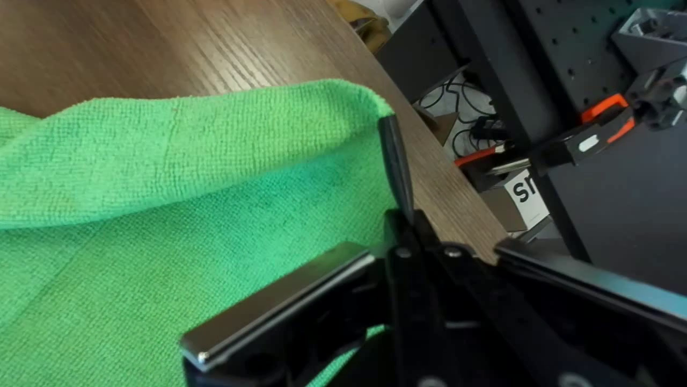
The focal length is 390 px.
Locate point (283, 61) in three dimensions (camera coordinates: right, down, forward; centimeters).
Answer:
(-4.0, -8.9, 26.1)

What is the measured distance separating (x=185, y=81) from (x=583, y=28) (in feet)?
0.960

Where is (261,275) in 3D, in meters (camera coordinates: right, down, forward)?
(-0.045, 0.044, 0.213)

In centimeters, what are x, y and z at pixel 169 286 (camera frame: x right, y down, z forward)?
(-9.3, 4.9, 21.1)

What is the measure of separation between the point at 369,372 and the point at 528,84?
27.9cm

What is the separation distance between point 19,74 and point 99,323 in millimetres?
138

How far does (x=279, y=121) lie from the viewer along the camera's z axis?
0.593ft

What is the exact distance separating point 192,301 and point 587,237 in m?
0.275

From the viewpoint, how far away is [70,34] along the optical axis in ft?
0.724

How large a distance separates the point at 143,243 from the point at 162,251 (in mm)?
11

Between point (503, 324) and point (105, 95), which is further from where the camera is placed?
point (105, 95)

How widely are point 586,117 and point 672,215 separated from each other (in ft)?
0.413

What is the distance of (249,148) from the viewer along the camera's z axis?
18.0 cm

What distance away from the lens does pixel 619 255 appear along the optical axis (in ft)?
0.987

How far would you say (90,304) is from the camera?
0.200 m

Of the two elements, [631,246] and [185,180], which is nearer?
[185,180]

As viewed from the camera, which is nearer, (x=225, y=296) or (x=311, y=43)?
(x=225, y=296)

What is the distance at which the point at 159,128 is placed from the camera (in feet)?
0.614

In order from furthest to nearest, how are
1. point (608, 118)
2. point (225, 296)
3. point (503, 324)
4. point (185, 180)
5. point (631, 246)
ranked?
1. point (631, 246)
2. point (608, 118)
3. point (225, 296)
4. point (185, 180)
5. point (503, 324)

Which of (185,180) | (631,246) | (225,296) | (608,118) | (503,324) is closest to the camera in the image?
(503,324)

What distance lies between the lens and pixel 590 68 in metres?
0.299

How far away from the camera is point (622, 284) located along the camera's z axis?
101mm

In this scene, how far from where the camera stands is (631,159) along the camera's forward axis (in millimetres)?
315
